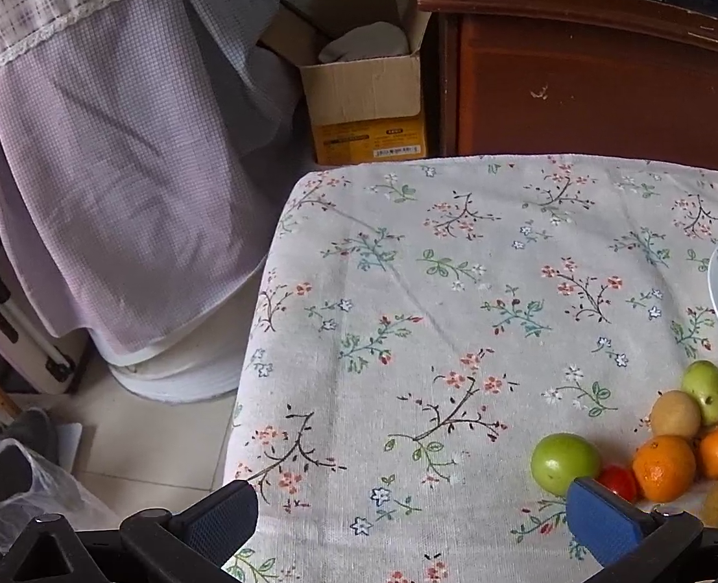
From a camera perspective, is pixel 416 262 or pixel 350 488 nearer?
pixel 350 488

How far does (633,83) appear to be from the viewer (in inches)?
12.62

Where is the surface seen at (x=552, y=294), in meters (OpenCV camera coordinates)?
(0.119, 0.000, 0.284)

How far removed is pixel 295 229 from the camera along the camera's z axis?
1.142ft

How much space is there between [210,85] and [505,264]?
0.315 metres

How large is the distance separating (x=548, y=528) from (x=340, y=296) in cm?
18.0

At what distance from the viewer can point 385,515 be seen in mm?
196

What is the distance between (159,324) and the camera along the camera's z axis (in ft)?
1.720

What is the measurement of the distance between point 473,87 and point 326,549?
33.3 centimetres

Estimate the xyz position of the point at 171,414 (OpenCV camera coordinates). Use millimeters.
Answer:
(-271, 166, 640)

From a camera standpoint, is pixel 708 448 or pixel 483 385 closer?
pixel 708 448

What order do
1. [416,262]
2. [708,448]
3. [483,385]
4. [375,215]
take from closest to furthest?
1. [708,448]
2. [483,385]
3. [416,262]
4. [375,215]

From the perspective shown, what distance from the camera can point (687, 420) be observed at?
187 mm

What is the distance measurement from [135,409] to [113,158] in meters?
0.389

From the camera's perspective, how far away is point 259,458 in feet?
0.723

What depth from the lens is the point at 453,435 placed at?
22.2 centimetres

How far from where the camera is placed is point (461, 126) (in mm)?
382
